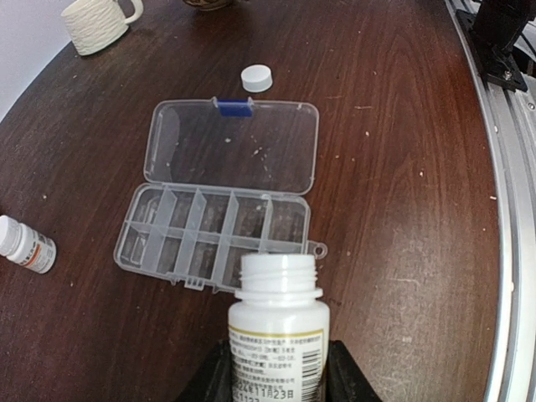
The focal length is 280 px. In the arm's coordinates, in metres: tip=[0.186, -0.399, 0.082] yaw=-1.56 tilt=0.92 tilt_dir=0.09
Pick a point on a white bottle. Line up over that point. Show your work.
White bottle: at (279, 331)
Spot straight below the gripper: (278, 355)
Gap right in the image ≈ 0.002 m
Gap up in the image ≈ 0.007 m
Image right, in the arm's axes = (cos(yaw), sin(yaw)) = (cos(-1.56), sin(-1.56)) = (0.011, -1.000)
Image up, in the arm's axes = (-sin(yaw), cos(yaw)) = (1.000, 0.011)
Move = gap right × image right + gap up × image up = 0.002 × (0.011, -1.000) + 0.007 × (1.000, 0.011) = (0.007, -0.002) m
Goal = tip + move = (0.186, -0.399) + (0.007, -0.002) = (0.193, -0.401) m
Distance to move = √(0.007² + (-0.002)²) = 0.007 m
Lined up already (within 0.02 m)? 0.007 < 0.02, so yes
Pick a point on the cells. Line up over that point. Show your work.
Cells: at (219, 234)
Spot straight below the gripper: (278, 355)
Gap right in the image ≈ -0.044 m
Gap up in the image ≈ 0.072 m
Image right, in the arm's axes = (cos(yaw), sin(yaw)) = (cos(-1.56), sin(-1.56)) = (0.011, -1.000)
Image up, in the arm's axes = (-sin(yaw), cos(yaw)) = (1.000, 0.011)
Move = gap right × image right + gap up × image up = -0.044 × (0.011, -1.000) + 0.072 × (1.000, 0.011) = (0.072, 0.045) m
Goal = tip + move = (0.186, -0.399) + (0.072, 0.045) = (0.258, -0.354) m
Distance to move = √(0.072² + 0.045²) = 0.085 m
Lined up already (within 0.02 m)? 0.085 ≥ 0.02, so no
